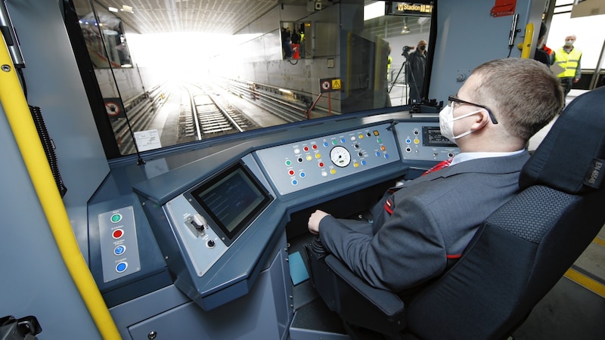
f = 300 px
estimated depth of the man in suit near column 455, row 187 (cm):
71.8
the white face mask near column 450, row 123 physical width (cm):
11.0
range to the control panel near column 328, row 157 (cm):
135.8
